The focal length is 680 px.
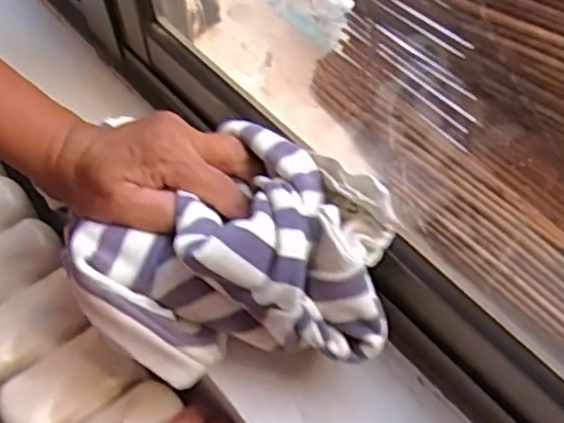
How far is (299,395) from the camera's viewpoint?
404 mm

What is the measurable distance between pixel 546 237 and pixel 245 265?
200 mm

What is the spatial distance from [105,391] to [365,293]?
0.212 metres

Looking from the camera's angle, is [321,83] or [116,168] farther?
[321,83]

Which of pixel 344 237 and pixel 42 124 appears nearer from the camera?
pixel 344 237

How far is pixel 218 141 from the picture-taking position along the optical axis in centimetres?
42.1

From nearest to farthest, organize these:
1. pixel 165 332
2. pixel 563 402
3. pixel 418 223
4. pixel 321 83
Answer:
1. pixel 563 402
2. pixel 165 332
3. pixel 418 223
4. pixel 321 83

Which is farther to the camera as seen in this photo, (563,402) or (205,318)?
(205,318)

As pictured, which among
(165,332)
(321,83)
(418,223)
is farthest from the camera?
(321,83)

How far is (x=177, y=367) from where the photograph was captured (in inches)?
15.50

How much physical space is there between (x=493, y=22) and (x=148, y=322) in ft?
0.925

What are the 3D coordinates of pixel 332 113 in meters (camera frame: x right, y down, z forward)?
(0.042, -0.081, 0.555)

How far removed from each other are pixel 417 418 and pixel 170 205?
0.191m

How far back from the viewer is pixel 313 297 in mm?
369

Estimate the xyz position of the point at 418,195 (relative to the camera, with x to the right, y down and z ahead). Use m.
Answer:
(0.098, -0.011, 0.478)

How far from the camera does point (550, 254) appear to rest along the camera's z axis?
417 millimetres

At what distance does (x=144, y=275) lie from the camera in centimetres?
39.7

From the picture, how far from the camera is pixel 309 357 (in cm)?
41.0

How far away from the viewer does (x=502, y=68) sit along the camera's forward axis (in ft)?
1.437

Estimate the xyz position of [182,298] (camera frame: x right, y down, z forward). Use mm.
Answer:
(-58, 50, 398)

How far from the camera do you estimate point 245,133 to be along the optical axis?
16.54 inches

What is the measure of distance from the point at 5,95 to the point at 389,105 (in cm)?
26.8

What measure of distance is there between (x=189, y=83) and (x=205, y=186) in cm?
13.0
